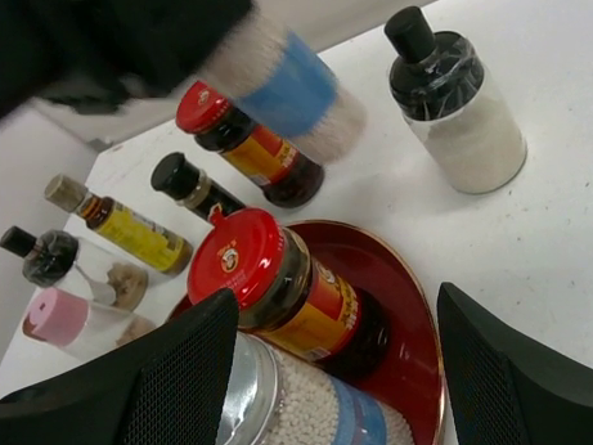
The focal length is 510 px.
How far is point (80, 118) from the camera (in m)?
0.857
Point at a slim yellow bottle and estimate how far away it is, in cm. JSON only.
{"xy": [121, 225], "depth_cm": 48.9}
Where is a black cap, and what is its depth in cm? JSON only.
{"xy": [454, 104], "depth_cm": 31.0}
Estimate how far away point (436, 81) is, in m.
0.303
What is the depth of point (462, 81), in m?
0.304
